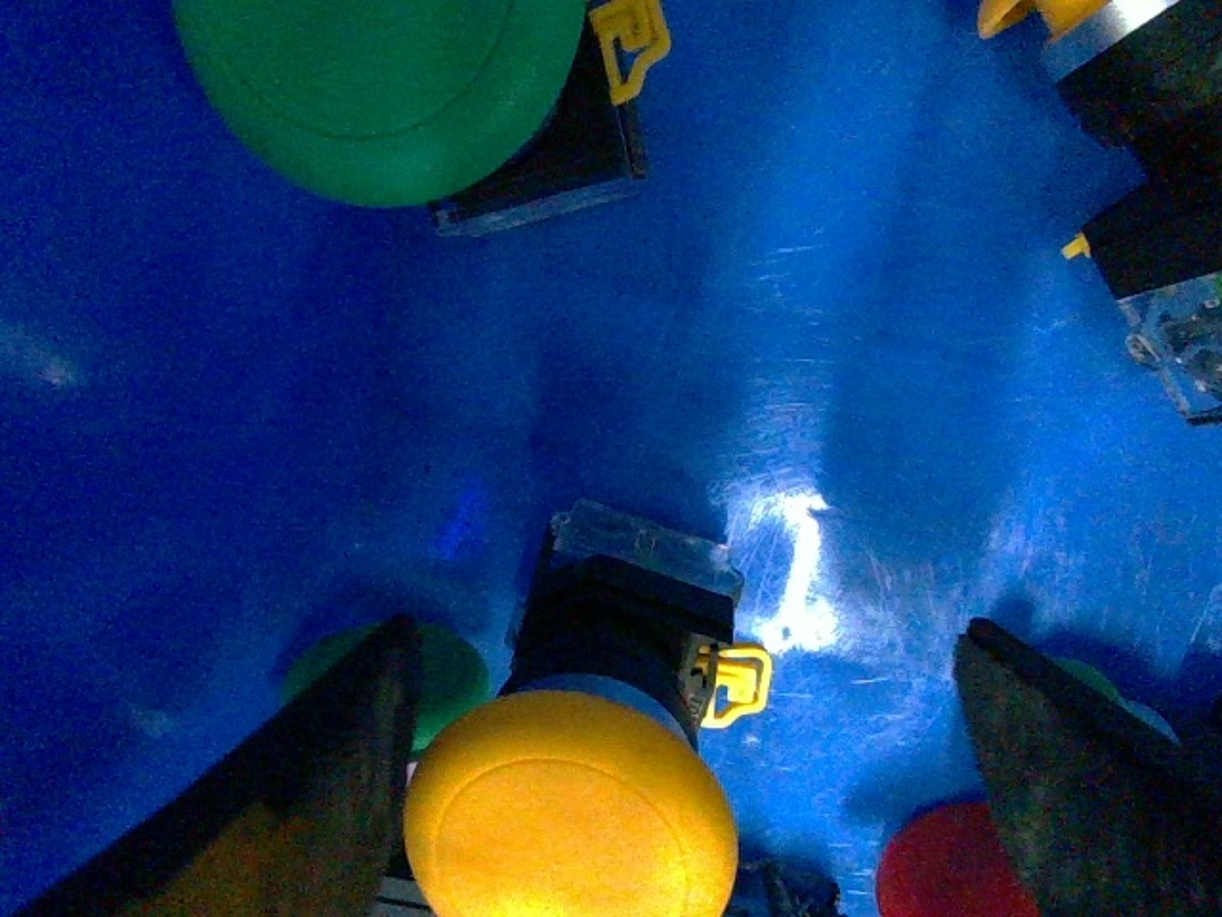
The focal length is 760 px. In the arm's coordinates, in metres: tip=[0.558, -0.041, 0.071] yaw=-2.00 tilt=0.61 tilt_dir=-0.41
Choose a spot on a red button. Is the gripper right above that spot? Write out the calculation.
Red button: at (946, 870)
Going straight down, the gripper lands at: (669, 617)
Gap right in the image ≈ 0.056 m
Gap up in the image ≈ -0.049 m
Image right, in the arm's axes = (cos(yaw), sin(yaw)) = (cos(-2.00), sin(-2.00)) = (-0.416, -0.909)
Image up, in the arm's axes = (-sin(yaw), cos(yaw)) = (0.909, -0.416)
Move = gap right × image right + gap up × image up = 0.056 × (-0.416, -0.909) + (-0.049) × (0.909, -0.416) = (-0.068, -0.031) m
Target = tip + move = (0.558, -0.041) + (-0.068, -0.031) = (0.490, -0.072) m
Distance to move = √((-0.068)² + (-0.031)²) = 0.075 m
Lined up (within 0.02 m)? 0.075 ≥ 0.02, so no
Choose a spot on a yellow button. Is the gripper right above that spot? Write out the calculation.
Yellow button: at (571, 810)
Going straight down, the gripper lands at: (669, 617)
Gap right in the image ≈ -0.013 m
Gap up in the image ≈ -0.016 m
Image right, in the arm's axes = (cos(yaw), sin(yaw)) = (cos(-2.00), sin(-2.00)) = (-0.416, -0.909)
Image up, in the arm's axes = (-sin(yaw), cos(yaw)) = (0.909, -0.416)
Move = gap right × image right + gap up × image up = -0.013 × (-0.416, -0.909) + (-0.016) × (0.909, -0.416) = (-0.009, 0.018) m
Target = tip + move = (0.558, -0.041) + (-0.009, 0.018) = (0.549, -0.023) m
Distance to move = √((-0.009)² + 0.018²) = 0.02012 m
Lined up (within 0.02 m)? 0.02012 ≥ 0.02, so no
